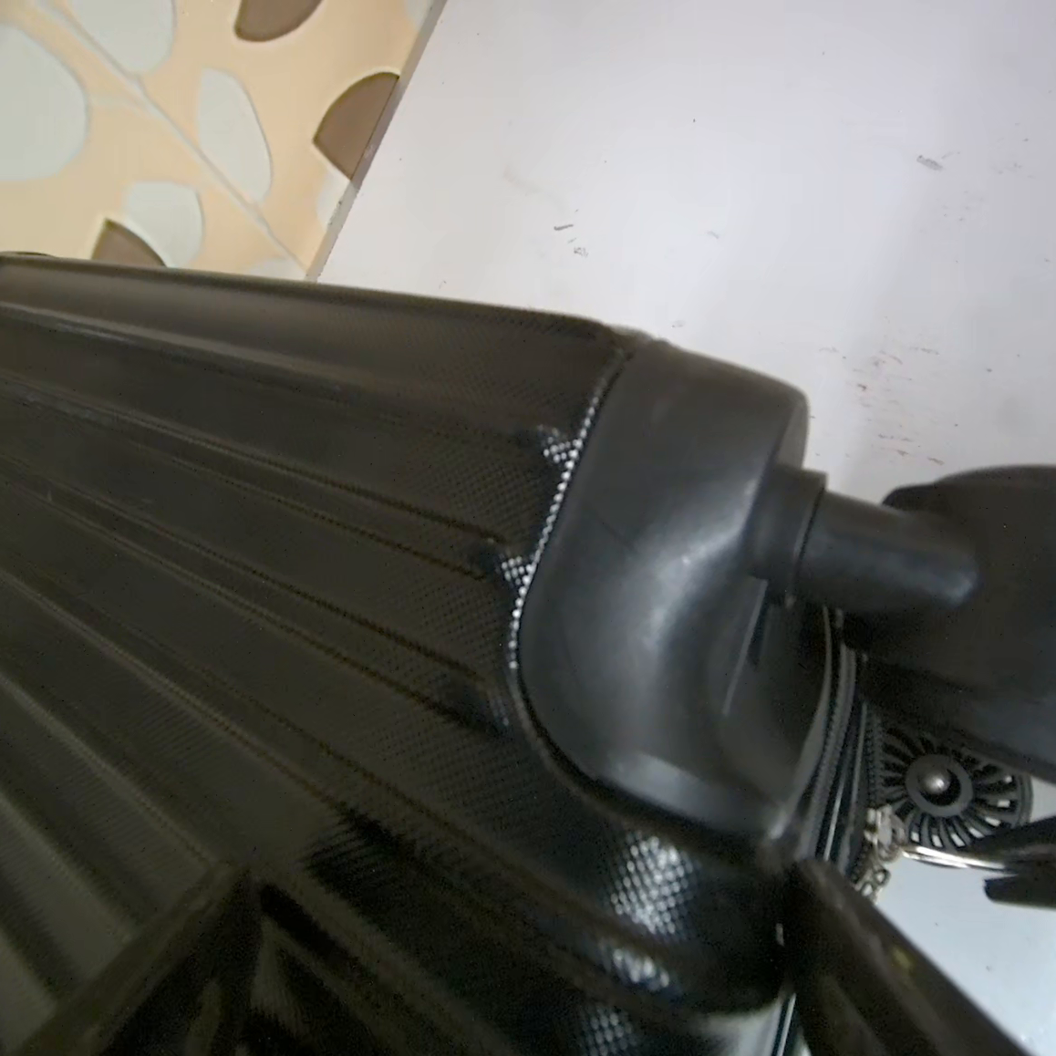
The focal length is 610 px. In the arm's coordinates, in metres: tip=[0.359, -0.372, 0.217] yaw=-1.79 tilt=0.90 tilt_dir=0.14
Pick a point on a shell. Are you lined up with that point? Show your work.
Shell: pixel (215, 567)
Spot straight below the gripper: (520, 888)
Gap right in the picture ~ -0.061 m
Gap up in the picture ~ 0.052 m
Picture right, in the arm's axes = (cos(yaw), sin(yaw)) = (cos(-1.79), sin(-1.79)) = (-0.217, -0.976)
Picture up, in the arm's axes = (-sin(yaw), cos(yaw)) = (0.976, -0.217)
Move = gap right * picture right + gap up * picture up = -0.061 * (-0.217, -0.976) + 0.052 * (0.976, -0.217) = (0.064, 0.048) m
New position = tip + move = (0.359, -0.372) + (0.064, 0.048) = (0.423, -0.324) m
Length of the move = sqrt(0.064**2 + 0.048**2) = 0.080 m
Lined up (within 0.02 m)? 0.080 >= 0.02, so no
